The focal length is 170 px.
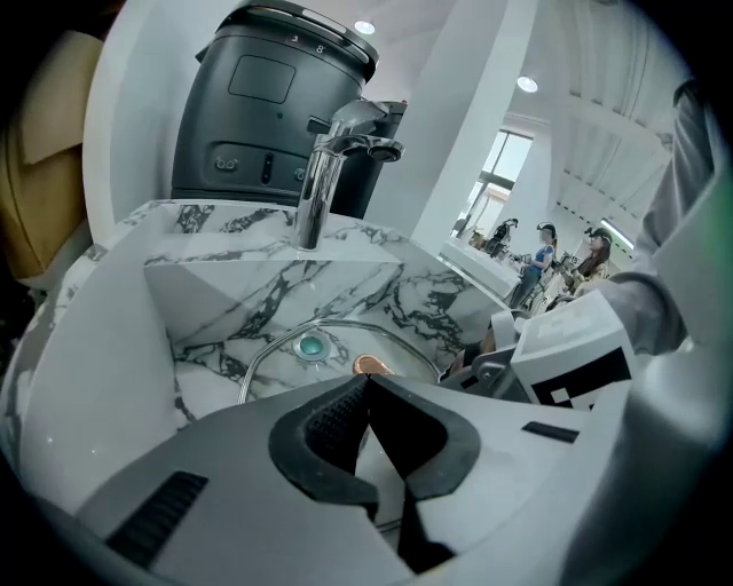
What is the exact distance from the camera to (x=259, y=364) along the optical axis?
0.676 ft

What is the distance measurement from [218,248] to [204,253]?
0.060ft

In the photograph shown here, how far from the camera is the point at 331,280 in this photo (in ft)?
0.859

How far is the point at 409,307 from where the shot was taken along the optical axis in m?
0.355

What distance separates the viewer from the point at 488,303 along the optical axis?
23.3 centimetres

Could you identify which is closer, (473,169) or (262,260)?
(262,260)

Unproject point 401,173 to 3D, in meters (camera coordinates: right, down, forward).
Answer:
(0.120, -0.383, 0.492)

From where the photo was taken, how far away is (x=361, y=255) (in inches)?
11.38

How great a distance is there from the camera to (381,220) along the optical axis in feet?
1.892

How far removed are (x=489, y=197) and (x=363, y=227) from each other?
5618 mm

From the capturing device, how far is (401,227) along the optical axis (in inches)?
20.14

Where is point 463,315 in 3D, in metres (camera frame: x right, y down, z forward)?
(0.167, 0.042, 0.267)

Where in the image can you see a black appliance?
[275,103]

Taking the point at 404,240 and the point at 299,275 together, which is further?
the point at 404,240

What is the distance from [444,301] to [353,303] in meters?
0.170

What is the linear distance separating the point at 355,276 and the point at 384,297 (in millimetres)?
118

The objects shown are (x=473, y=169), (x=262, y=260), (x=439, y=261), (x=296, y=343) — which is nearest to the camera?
(x=262, y=260)

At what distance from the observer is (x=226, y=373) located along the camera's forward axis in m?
0.176
